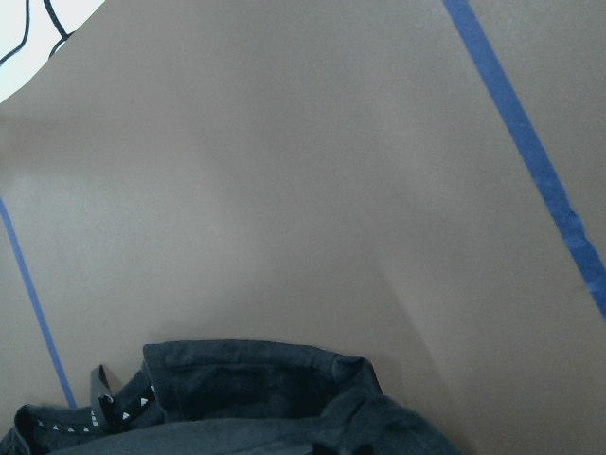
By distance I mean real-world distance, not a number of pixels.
How far is the spot at pixel <251, 93> located from the spot at pixel <205, 406>?
Answer:
8.4in
Which of the spot at pixel <521, 15> and the spot at pixel <128, 124> is at the greater distance from the camera?
Answer:
The spot at pixel <128, 124>
How far off is the spot at pixel <205, 406> from whoever took this picture?
Answer:
11.9in
